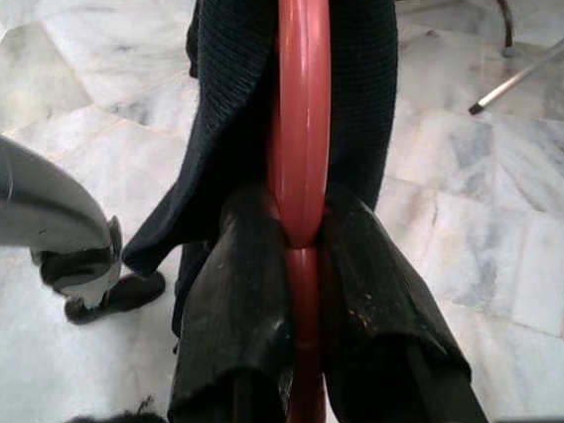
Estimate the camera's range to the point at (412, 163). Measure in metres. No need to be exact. 1.04 metres
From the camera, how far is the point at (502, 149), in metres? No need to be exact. 1.10 metres
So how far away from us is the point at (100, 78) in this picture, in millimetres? 1016 millimetres
